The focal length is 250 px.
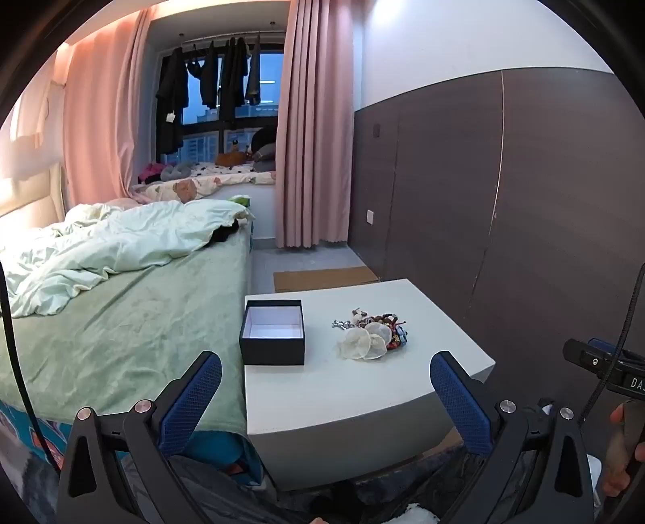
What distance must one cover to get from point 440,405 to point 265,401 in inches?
11.73

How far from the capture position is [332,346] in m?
0.44

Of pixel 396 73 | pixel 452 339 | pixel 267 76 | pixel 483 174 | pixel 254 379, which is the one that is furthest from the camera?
pixel 267 76

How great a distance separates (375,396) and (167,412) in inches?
12.90

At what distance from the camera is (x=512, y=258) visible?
0.62 m

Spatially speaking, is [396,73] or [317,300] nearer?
[317,300]

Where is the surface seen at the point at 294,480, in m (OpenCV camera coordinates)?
(-0.064, 0.422, 0.394)

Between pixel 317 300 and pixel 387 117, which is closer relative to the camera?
pixel 317 300

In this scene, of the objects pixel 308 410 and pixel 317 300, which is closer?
pixel 308 410

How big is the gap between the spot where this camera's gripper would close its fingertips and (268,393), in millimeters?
258

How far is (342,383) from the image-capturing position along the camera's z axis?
1.185 ft

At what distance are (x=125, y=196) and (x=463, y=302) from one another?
229.5cm

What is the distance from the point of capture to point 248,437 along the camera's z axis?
0.885ft

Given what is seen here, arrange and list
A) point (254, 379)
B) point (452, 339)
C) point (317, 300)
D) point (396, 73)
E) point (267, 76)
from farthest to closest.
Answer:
point (267, 76)
point (396, 73)
point (317, 300)
point (452, 339)
point (254, 379)

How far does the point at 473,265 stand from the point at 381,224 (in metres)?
0.80

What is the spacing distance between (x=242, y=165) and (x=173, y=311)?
2112mm

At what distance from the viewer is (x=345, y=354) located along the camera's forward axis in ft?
1.37

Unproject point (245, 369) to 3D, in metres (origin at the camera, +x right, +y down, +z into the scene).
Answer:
(-0.129, 0.145, 0.374)

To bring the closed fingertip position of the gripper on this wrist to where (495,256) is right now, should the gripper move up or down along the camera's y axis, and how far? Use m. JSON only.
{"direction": "up", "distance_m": 0.117}

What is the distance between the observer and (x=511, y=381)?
0.61 m

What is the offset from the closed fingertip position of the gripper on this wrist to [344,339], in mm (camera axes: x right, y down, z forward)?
(34, 67, 285)

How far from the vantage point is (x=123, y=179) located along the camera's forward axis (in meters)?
1.32

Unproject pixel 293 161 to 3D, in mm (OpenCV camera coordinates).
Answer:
(-227, -859, 1646)

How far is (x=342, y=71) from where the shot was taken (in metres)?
1.39

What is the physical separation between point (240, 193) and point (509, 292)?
6.065 ft

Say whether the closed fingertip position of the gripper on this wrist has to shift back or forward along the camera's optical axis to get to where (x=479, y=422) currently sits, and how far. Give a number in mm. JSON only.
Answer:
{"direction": "back", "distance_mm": 69}

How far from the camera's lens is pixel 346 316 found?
20.59 inches
